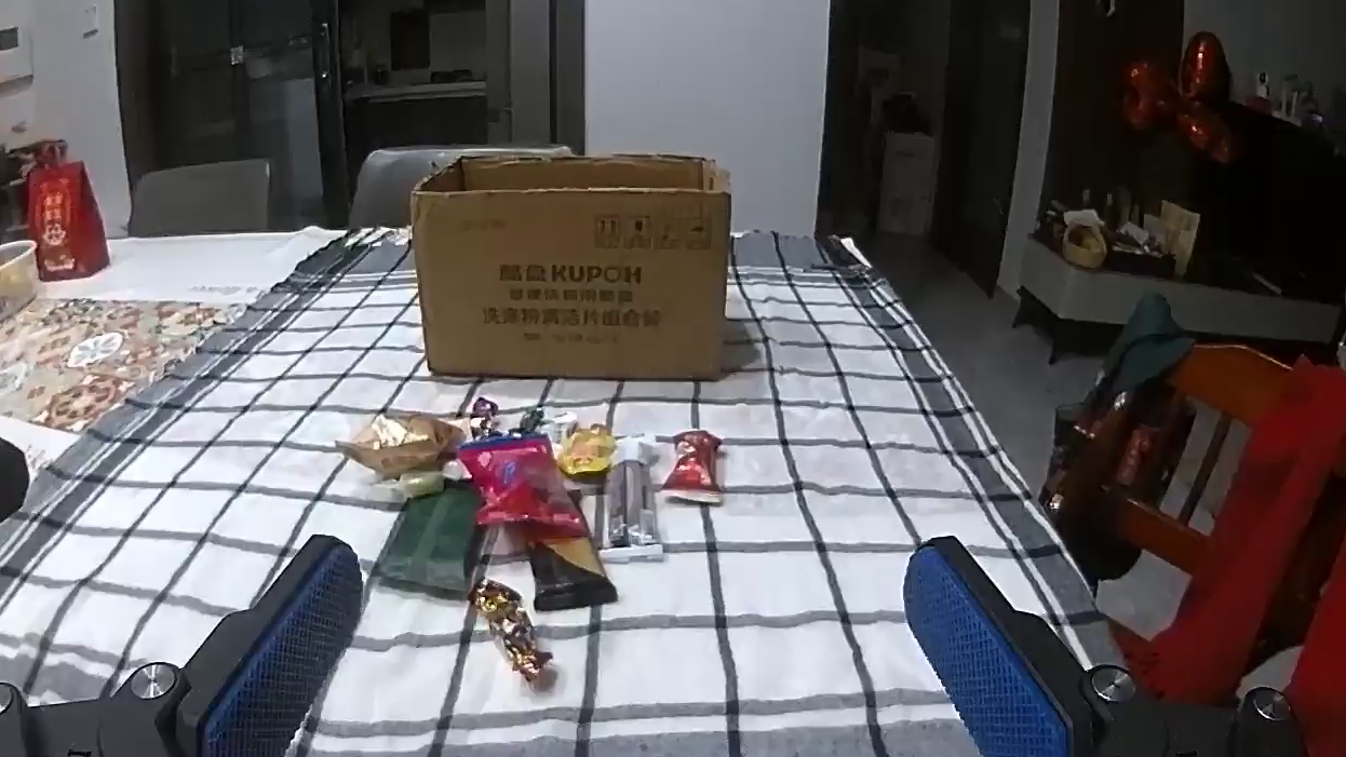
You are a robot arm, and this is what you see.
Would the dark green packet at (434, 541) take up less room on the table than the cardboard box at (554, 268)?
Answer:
Yes
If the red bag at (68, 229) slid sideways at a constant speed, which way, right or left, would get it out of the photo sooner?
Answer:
Left
